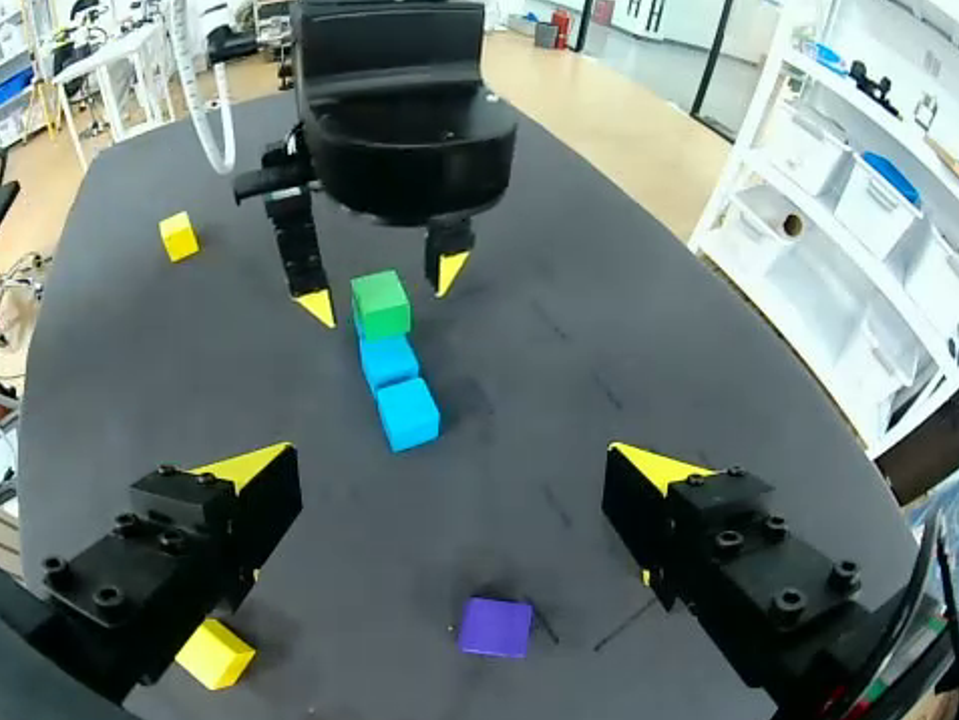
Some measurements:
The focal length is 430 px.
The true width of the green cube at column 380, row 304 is 3 centimeters.
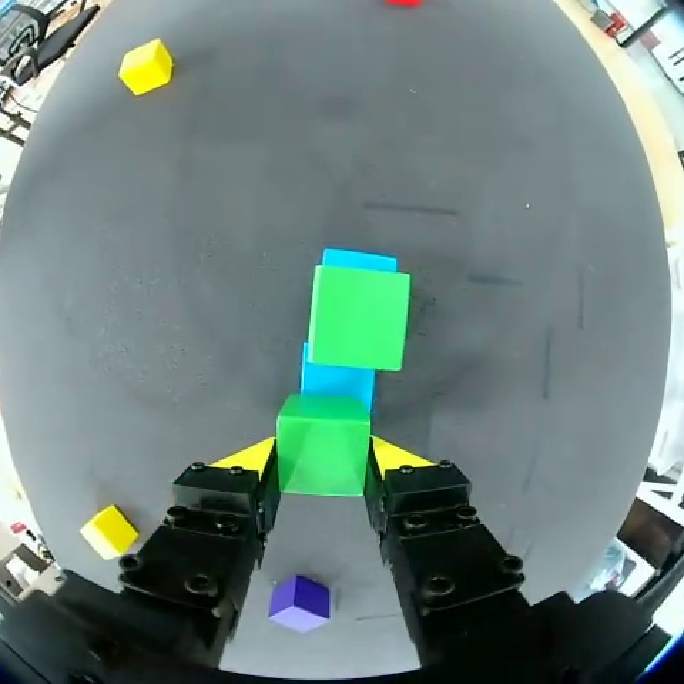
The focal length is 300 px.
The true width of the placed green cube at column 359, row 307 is 3 centimeters.
